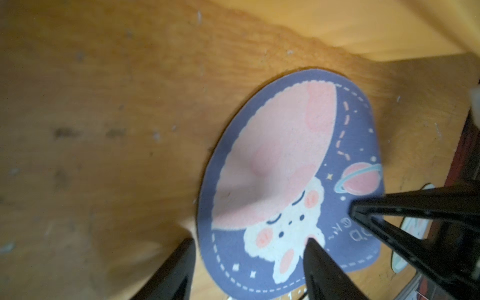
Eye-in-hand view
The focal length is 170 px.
Operator: Before grasping the purple coaster at 294,163, does the gripper need to go left? Write 1 for yes and 0 for no.
Robot: 0
Operator: In the tool frame, what's the up-or-down component of the offset to the purple coaster at 294,163 from the tool axis? Tell me briefly.
Robot: Approximately 1.1 inches up.
Operator: How far forward is the purple coaster at 294,163, measured from the fingertips along where the gripper points? Tell me briefly.
Robot: 1.4 inches.
